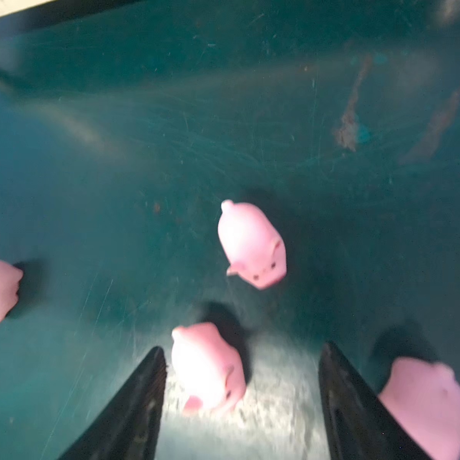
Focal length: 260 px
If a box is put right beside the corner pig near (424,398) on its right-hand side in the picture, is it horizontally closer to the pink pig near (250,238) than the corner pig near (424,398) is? No
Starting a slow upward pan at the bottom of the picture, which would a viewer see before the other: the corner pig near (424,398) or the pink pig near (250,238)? The corner pig
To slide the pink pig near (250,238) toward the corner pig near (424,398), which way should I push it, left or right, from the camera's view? Right
